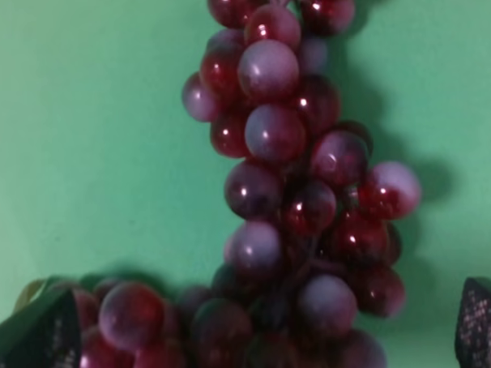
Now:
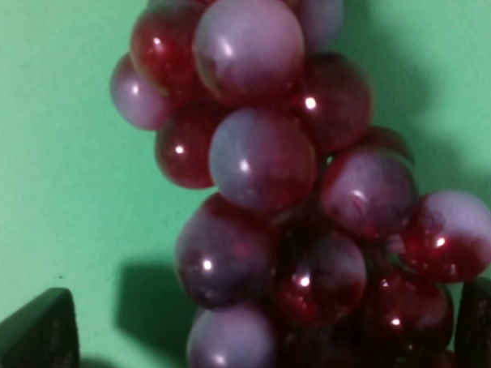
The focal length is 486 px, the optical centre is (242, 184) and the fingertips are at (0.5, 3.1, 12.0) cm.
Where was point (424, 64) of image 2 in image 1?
[381, 89]
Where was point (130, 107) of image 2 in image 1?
[194, 107]
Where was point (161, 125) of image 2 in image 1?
[214, 118]
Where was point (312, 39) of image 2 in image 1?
[305, 67]
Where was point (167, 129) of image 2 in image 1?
[218, 120]
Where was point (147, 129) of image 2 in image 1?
[205, 121]
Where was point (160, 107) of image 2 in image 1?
[214, 107]
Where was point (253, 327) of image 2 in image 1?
[268, 232]
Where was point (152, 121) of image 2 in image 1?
[208, 115]
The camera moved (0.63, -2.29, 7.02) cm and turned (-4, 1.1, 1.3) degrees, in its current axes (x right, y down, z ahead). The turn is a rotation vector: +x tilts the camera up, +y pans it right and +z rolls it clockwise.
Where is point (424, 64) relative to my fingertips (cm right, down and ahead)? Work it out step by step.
In image 1: (381, 89)
Lens distortion: small
Corrected for the turn = (381, 89) rotated by (4, -1.1, -1.3) degrees = (371, 51)
Shift in x = 371 − 424 = -53 px
Pixels from centre = 371 − 242 = 129 px
Depth = (focal length × move right − pixels from centre × move ahead) / shift = (486 × 0.63 − 129 × 7.02) / (-53) = (306.18 − 905.58) / (-53) = -599.4 / (-53) = 11.3 cm
Right of the camera = (x − centre x) × depth / focal length = (424 − 242) × 11.3 / 486 = 4.2 cm
Down from the camera = (y − centre y) × depth / focal length = (64 − 184) × 11.3 / 486 = -2.8 cm
Offset = (right, down, depth) − fingertips = (4.2, -2.8, 11.3) − (0.5, 3.1, 12.0) = (3.7, -5.9, -0.7) cm
Would closing now pinch that exact spot? no
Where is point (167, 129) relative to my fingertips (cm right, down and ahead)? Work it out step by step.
In image 1: (218, 120)
Lens distortion: small
Corrected for the turn = (218, 120) rotated by (4, -1.1, -1.3) degrees = (206, 86)
Shift in y = 86 − 129 = -43 px
Pixels from centre = 86 − 184 = -98 px
Depth = (focal length × move down − pixels from centre × move ahead) / shift = (486 × (-2.29) − (-98) × 7.02) / (-43) = (-1112.94 − (-687.96)) / (-43) = -424.98 / (-43) = 9.9 cm
Right of the camera = (x − centre x) × depth / focal length = (167 − 242) × 9.9 / 486 = -1.5 cm
Down from the camera = (y − centre y) × depth / focal length = (129 − 184) × 9.9 / 486 = -1.1 cm
Offset = (right, down, depth) − fingertips = (-1.5, -1.1, 9.9) − (0.5, 3.1, 12.0) = (-2.0, -4.2, -2.1) cm
Would closing now pinch that exact spot? no
